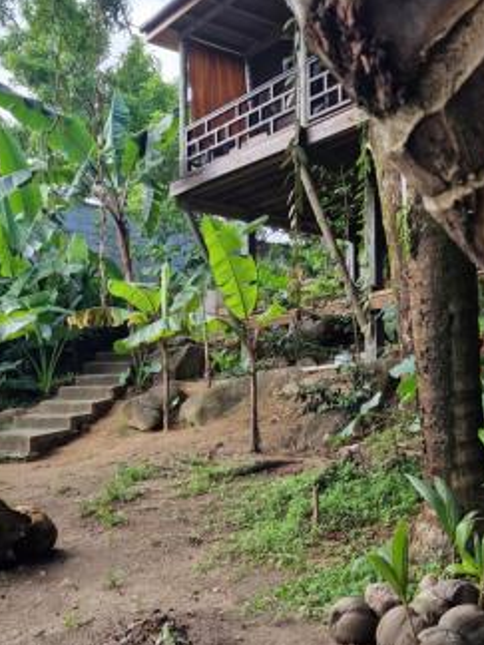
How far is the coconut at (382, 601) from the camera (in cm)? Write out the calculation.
Edges: (370, 582), (389, 610)
Actual span ≈ 15.0 cm
Apparent span = √((389 − 370)² + (610 − 582)²) = 34 px
Focal length ≈ 660 px
Distance = focal length × actual span / apparent span = 660 × 15.0 / 34 = 291.2 cm
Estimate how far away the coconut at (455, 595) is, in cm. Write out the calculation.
Edges: (435, 594), (478, 594)
Actual span ≈ 18.5 cm
Apparent span = 478 − 435 = 43 px
Distance = focal length × actual span / apparent span = 660 × 18.5 / 43 = 284.0 cm
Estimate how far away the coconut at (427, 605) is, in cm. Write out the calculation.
Edges: (414, 597), (437, 622)
Actual span ≈ 14.2 cm
Apparent span = √((437 − 414)² + (622 − 597)²) = 34 px
Distance = focal length × actual span / apparent span = 660 × 14.2 / 34 = 275.6 cm
